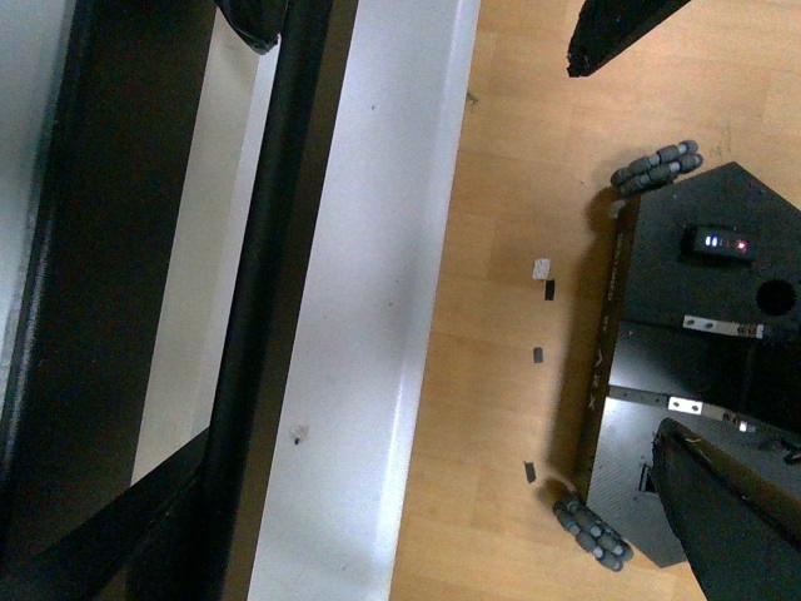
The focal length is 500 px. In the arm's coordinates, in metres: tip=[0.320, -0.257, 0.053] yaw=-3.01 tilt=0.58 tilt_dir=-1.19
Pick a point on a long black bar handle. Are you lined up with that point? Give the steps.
Long black bar handle: at (267, 326)
Spot straight below the gripper: (471, 336)
Offset right in the image ≈ -0.024 m
Offset up in the image ≈ 0.016 m
Image right, in the arm's axes = (cos(yaw), sin(yaw)) = (cos(-3.01), sin(-3.01)) = (-0.991, -0.131)
Image up, in the arm's axes = (-sin(yaw), cos(yaw)) = (0.131, -0.991)
Move = offset right · image right + offset up · image up = -0.024 · (-0.991, -0.131) + 0.016 · (0.131, -0.991) = (0.026, -0.013) m
Goal = tip + move = (0.320, -0.257) + (0.026, -0.013) = (0.346, -0.270) m
Distance to move = √(0.026² + (-0.013)²) = 0.029 m
Lined up (within 0.02 m)? 0.029 ≥ 0.02, so no
